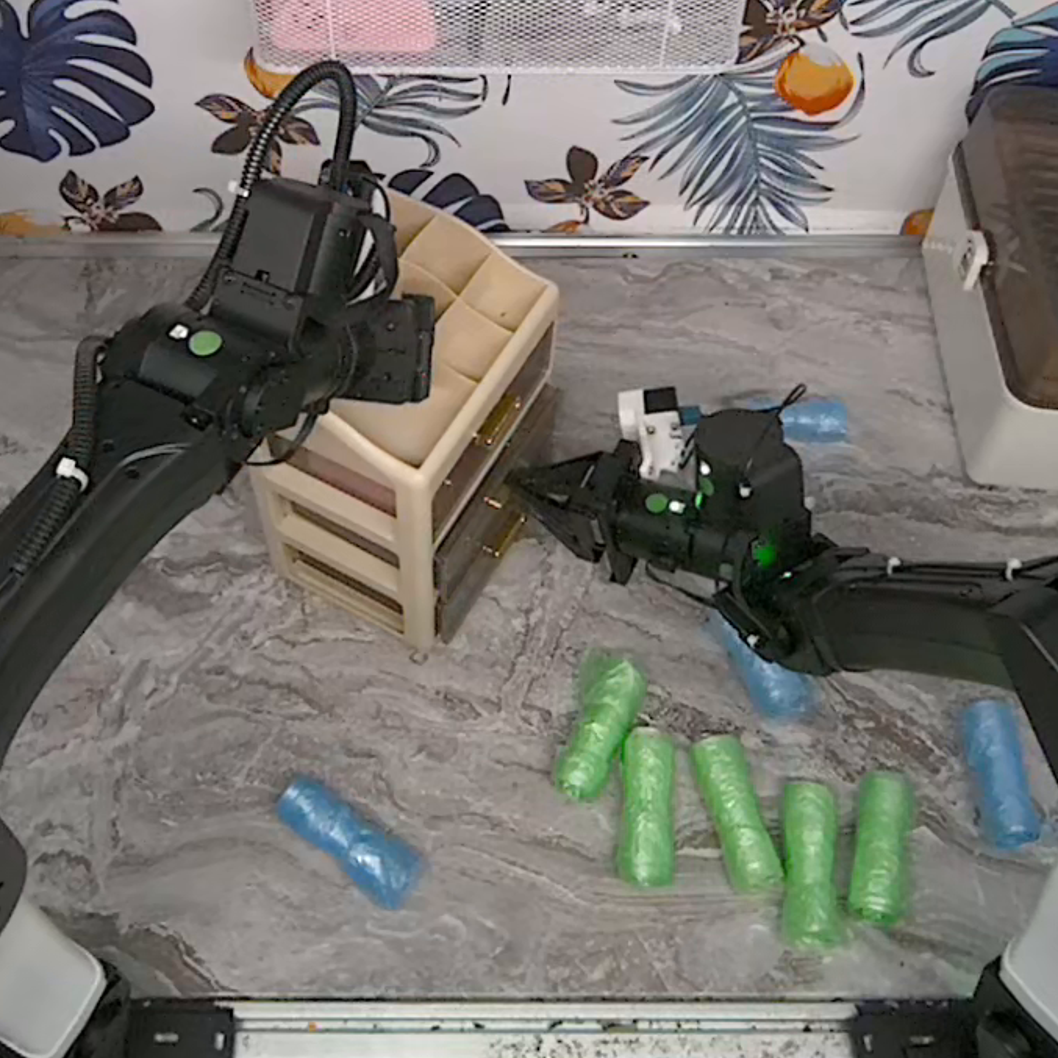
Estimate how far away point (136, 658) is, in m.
0.948
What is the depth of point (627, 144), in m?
1.203
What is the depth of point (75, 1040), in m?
0.644
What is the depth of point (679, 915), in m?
0.825
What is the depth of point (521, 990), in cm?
79.8
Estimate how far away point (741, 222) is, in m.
1.284
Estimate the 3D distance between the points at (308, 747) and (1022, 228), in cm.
73.7
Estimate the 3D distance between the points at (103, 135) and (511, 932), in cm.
83.5
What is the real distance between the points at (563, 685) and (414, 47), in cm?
52.2
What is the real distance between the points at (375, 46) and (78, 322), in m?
0.461
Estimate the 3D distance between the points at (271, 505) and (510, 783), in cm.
27.9
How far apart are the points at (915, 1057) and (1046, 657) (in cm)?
41.0
